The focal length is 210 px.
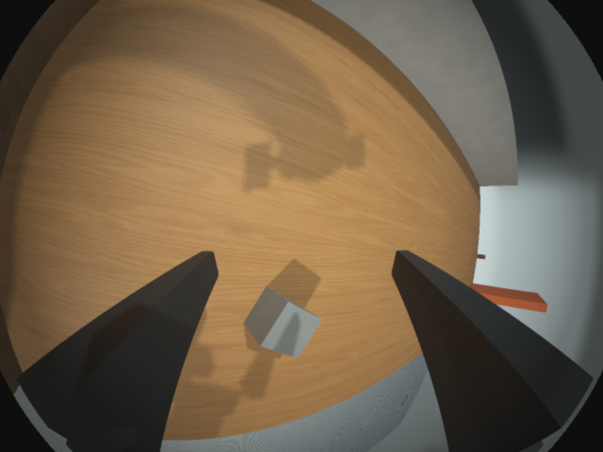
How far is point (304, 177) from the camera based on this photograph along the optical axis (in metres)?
0.271

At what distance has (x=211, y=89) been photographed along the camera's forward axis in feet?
0.642

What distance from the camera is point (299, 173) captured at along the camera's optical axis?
0.266 m

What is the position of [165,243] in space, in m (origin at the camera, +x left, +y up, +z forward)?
(0.140, -0.018, 0.182)

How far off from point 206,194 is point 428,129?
62.8 cm

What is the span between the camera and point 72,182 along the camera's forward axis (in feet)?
0.383

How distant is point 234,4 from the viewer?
0.185m

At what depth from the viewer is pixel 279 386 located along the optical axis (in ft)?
0.853

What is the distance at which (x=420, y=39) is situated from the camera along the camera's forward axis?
0.298m

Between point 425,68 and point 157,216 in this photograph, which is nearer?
point 157,216

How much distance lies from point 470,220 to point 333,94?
99.9 centimetres

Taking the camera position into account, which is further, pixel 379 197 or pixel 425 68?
pixel 425 68

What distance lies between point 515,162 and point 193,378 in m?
1.389

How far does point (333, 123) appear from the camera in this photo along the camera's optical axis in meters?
0.296

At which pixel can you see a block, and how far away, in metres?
(281, 323), 0.196 metres

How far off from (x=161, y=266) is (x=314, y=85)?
1.068ft

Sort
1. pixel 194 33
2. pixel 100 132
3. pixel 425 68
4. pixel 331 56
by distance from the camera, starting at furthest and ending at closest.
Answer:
pixel 425 68 → pixel 331 56 → pixel 194 33 → pixel 100 132

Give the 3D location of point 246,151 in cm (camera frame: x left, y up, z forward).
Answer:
(6.4, 8.7, 22.6)
